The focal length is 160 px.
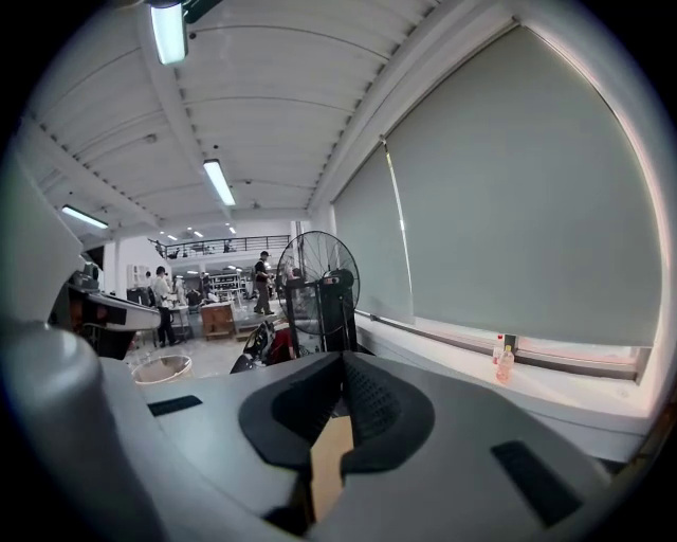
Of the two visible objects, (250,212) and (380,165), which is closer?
(380,165)

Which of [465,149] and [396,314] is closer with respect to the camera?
[465,149]

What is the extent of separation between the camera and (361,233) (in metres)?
2.454

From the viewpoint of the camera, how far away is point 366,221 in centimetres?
228.2

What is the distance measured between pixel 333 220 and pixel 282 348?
104.88 inches

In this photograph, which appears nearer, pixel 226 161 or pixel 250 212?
pixel 226 161

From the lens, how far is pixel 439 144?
1032 millimetres

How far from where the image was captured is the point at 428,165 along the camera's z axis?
118.5cm

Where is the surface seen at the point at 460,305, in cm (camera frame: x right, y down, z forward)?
(94.4, 26.2, 108.9)

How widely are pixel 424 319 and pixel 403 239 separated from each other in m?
0.848

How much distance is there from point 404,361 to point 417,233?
50.39 inches

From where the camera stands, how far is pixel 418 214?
4.600 feet

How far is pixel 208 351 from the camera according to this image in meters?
2.425

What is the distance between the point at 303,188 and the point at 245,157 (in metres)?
1.465

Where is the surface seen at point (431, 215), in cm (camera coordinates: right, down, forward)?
(79.5, -50.7, 127.5)

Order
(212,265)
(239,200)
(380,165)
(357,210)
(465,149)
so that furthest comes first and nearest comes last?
1. (212,265)
2. (239,200)
3. (357,210)
4. (380,165)
5. (465,149)

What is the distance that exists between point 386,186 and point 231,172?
8.635ft

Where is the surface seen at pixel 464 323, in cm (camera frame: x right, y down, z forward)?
(96.4, 39.9, 104.3)

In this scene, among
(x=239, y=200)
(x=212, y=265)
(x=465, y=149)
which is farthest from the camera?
(x=212, y=265)

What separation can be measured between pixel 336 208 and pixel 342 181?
661 mm

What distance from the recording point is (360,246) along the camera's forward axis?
2.536m

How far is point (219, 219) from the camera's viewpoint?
340.5cm

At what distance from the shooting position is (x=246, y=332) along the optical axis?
11.249 ft
